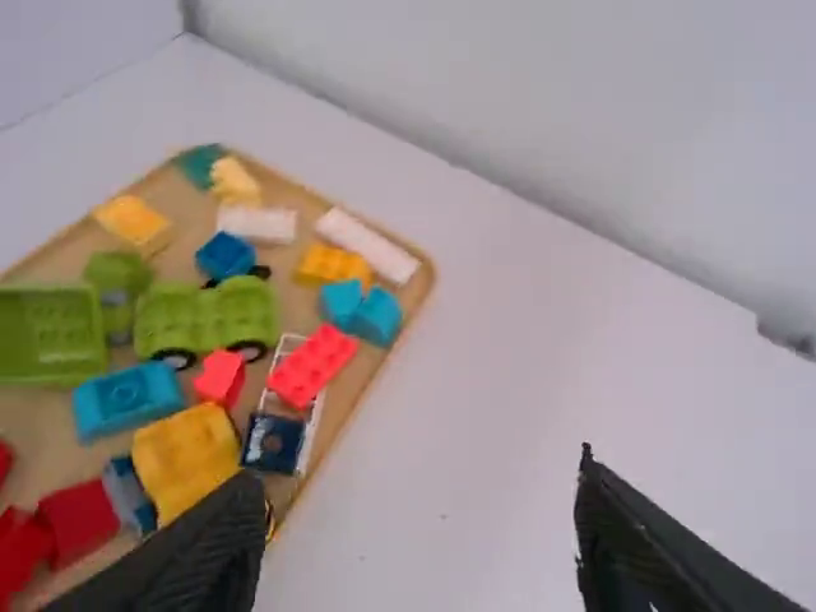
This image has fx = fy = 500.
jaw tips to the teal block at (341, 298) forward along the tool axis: 27.2 centimetres.
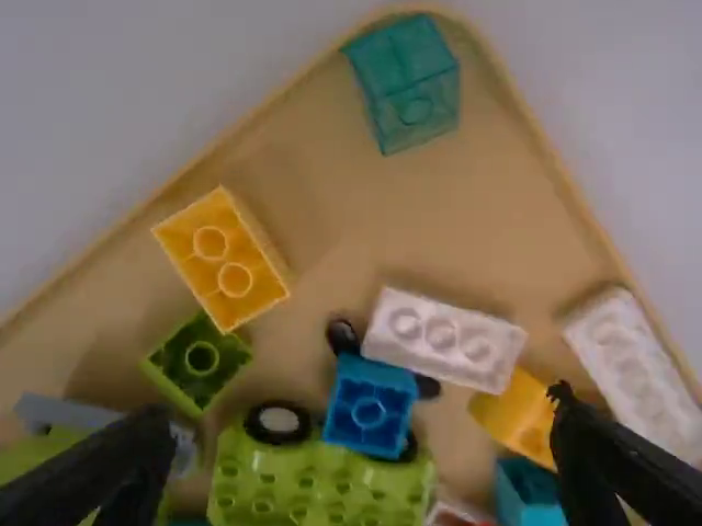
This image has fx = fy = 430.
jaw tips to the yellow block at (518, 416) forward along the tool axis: 7.0 centimetres.
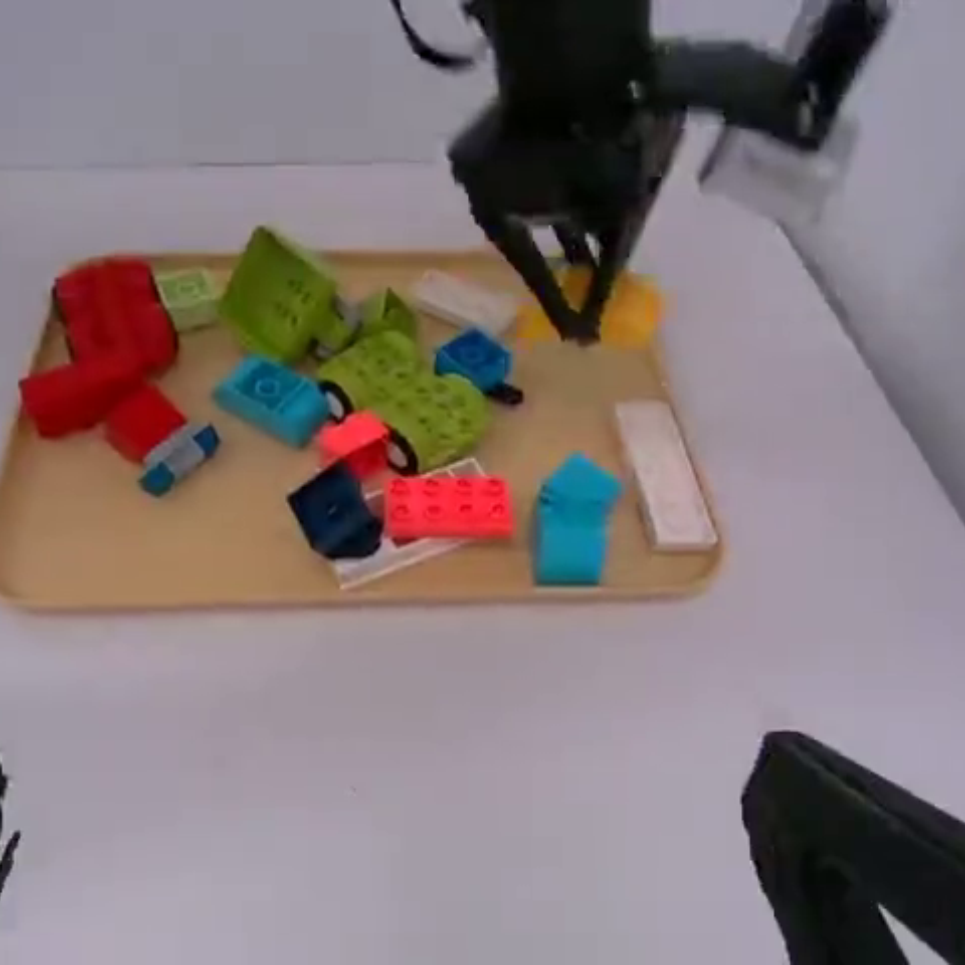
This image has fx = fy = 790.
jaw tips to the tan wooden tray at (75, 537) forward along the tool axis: 28.3 centimetres.
